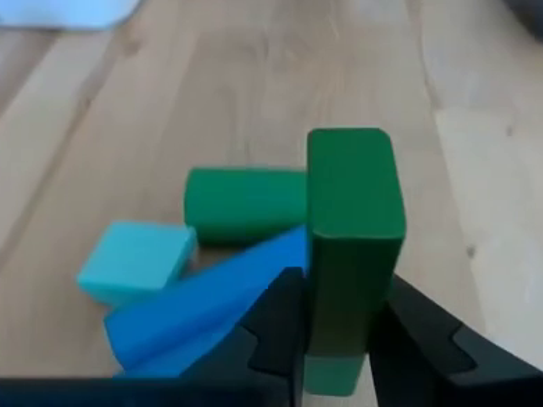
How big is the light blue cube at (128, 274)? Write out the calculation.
Physical size ~ 3.5 cm
Edge pixels: (109, 305), (161, 223)
Apparent size = sqrt((161 - 109)**2 + (305 - 223)**2) = 97 px
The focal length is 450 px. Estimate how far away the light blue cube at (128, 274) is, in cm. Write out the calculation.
Depth = focal length * physical size / apparent size = 450 * 3.5 / 97 = 16.2 cm
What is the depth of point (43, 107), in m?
0.25
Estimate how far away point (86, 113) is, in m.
0.24
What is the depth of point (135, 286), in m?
0.15
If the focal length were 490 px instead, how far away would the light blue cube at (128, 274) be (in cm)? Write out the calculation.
Depth = focal length * physical size / apparent size = 490 * 3.5 / 97 = 17.7 cm
